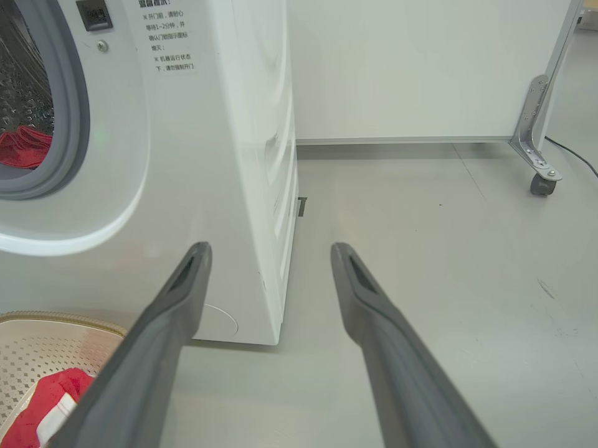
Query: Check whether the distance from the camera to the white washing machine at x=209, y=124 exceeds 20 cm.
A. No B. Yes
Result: B
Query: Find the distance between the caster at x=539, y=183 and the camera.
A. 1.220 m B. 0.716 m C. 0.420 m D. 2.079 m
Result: B
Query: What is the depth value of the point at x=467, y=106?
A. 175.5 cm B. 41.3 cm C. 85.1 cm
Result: C
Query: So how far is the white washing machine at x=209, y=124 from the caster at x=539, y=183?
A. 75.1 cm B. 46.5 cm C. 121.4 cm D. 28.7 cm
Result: A
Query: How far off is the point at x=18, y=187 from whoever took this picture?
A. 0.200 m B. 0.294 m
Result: B
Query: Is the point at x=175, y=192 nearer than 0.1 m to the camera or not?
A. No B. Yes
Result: A
